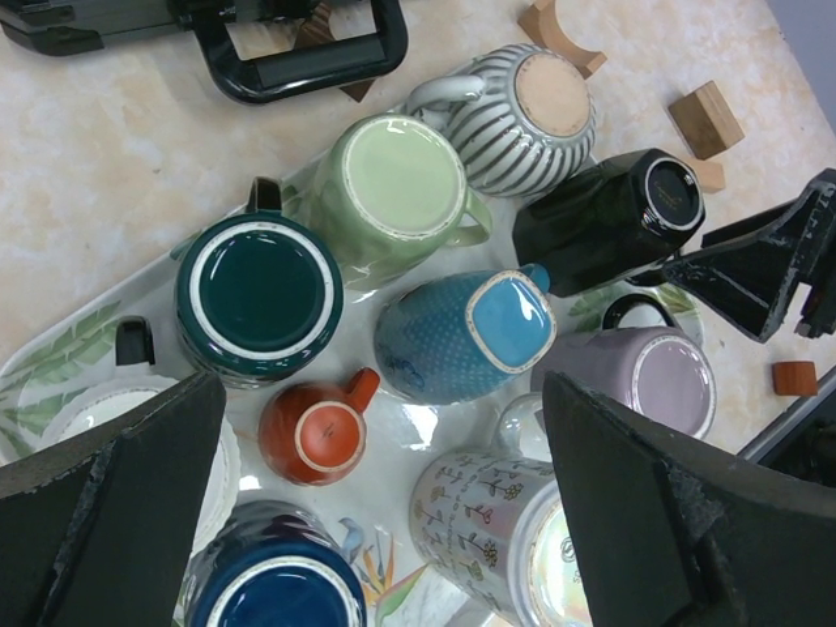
In a mirror-image copy of this photo, is the blue mug at [465, 332] to the right or left of the small orange mug at [311, 421]? -> left
If I'm facing the camera, should I look to my left or right of the small orange mug at [311, 421] to find the blue mug at [465, 332]? -> left
